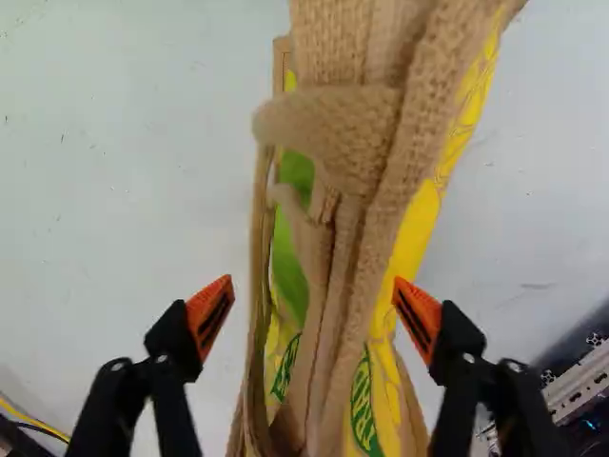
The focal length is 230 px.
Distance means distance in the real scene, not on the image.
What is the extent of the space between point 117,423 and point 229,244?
0.283 metres

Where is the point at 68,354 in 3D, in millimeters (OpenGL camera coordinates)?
(-552, -262, -494)

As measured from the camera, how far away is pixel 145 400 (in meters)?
0.092

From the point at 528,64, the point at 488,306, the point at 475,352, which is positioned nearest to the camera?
the point at 475,352

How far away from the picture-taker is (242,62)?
26.8 cm

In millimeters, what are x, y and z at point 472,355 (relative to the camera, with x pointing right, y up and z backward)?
(80, -59, -114)

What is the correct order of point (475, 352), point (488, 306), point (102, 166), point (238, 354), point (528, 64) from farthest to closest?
1. point (238, 354)
2. point (488, 306)
3. point (102, 166)
4. point (528, 64)
5. point (475, 352)

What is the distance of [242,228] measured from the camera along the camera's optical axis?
1.152ft

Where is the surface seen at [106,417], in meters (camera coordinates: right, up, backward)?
(-0.084, -0.072, -0.089)

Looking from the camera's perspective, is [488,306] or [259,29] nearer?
[259,29]

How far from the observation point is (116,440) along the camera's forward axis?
91 mm

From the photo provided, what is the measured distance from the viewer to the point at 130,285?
1.329ft

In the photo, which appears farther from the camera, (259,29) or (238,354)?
(238,354)

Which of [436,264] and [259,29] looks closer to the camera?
[259,29]

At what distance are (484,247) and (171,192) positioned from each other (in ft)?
1.556

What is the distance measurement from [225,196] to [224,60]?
6.51 inches

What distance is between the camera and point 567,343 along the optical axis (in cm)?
41.0

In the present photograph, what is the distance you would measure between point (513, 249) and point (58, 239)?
0.741 metres

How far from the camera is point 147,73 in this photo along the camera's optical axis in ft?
0.908

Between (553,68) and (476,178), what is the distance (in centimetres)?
14.1

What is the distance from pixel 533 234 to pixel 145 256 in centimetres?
61.0

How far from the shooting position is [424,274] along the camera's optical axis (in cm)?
36.7

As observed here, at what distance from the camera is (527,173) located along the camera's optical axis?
29.9 cm
